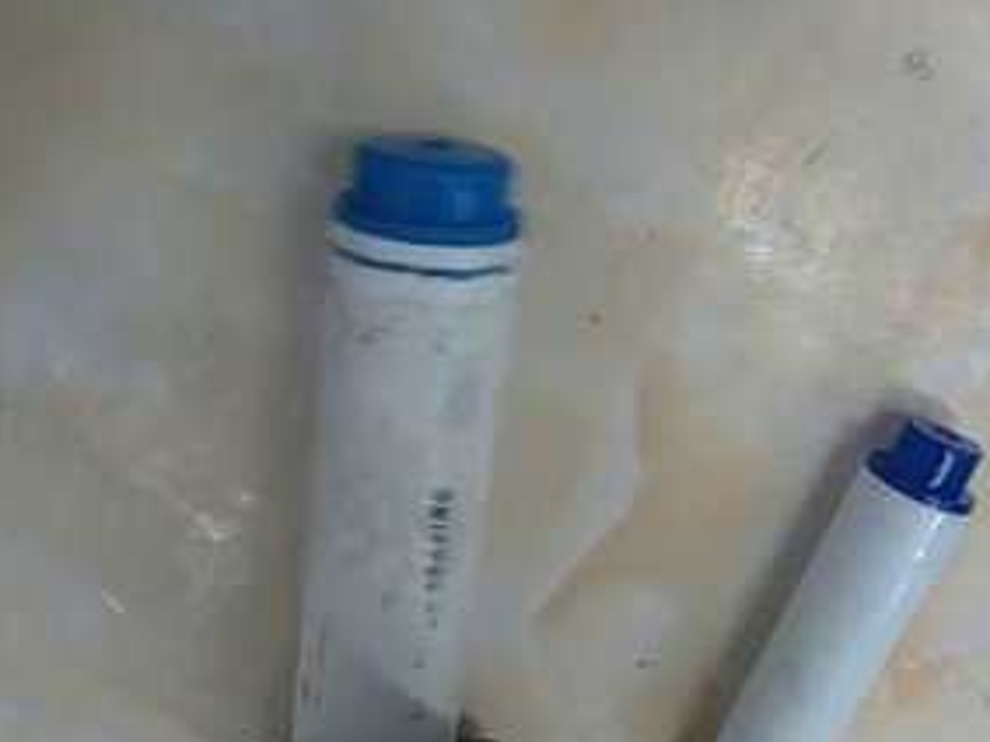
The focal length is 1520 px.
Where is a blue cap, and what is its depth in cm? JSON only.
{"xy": [432, 197], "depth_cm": 11.7}
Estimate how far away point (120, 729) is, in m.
0.153
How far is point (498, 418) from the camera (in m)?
0.135
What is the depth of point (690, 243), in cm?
12.6
